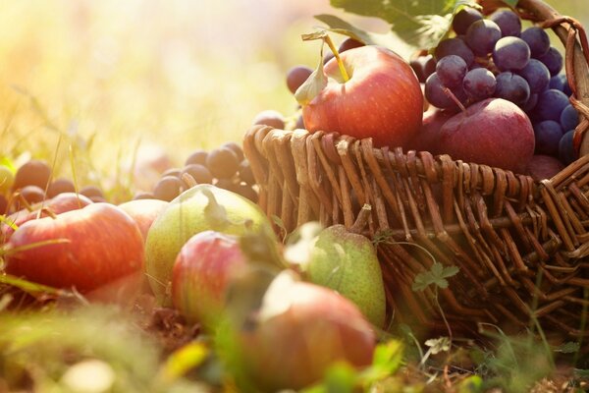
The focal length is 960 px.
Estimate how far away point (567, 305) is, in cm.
58.2
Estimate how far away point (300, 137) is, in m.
0.566
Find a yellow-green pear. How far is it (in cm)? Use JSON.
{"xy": [348, 269], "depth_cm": 52.7}
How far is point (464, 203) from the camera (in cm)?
54.7
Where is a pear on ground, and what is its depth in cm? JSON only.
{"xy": [194, 222], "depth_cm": 55.1}
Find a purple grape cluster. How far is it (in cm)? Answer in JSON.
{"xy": [503, 74], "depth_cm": 62.0}
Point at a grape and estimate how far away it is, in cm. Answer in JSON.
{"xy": [455, 50], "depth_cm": 62.6}
